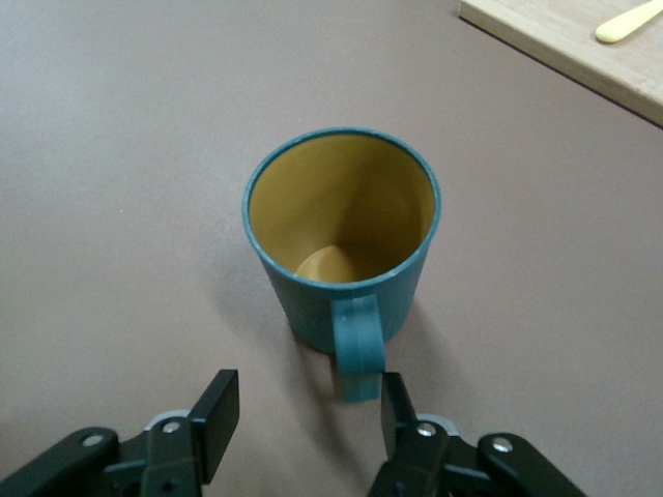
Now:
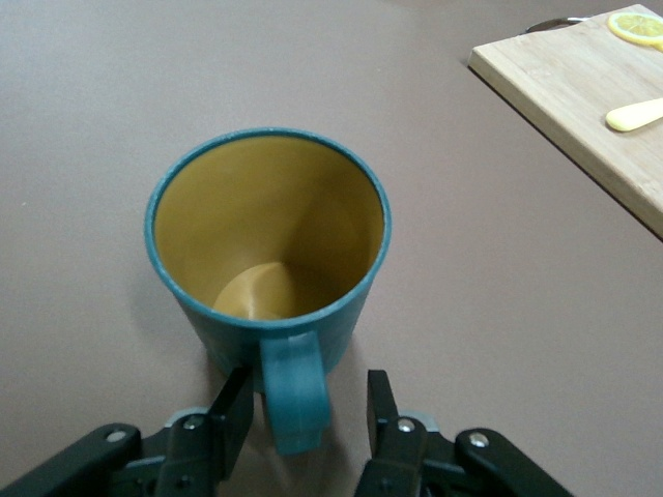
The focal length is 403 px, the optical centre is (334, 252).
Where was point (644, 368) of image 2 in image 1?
out of view
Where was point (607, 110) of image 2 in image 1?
[595, 26]
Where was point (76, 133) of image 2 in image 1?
[142, 147]
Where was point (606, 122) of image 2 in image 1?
[596, 37]
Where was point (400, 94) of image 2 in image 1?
[404, 55]
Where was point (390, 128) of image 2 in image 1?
[403, 87]
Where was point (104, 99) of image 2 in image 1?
[155, 115]
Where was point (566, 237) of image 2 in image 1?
[577, 145]
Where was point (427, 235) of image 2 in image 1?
[457, 168]
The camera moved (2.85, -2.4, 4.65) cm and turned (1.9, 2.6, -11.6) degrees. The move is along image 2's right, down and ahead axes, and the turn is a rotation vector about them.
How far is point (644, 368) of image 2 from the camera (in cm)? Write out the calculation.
Same point in image 1: out of view, so can't triangulate
Depth by eye ≈ 22.1 cm
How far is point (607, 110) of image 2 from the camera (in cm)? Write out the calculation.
Same point in image 1: (595, 26)
Lens distortion: small
Corrected for the turn = (595, 26) rotated by (-1.9, -2.6, 11.6) degrees = (603, 102)
Parallax in y = 102 - 110 = -8 px, too small to triangulate
Depth by eye ≈ 32.2 cm
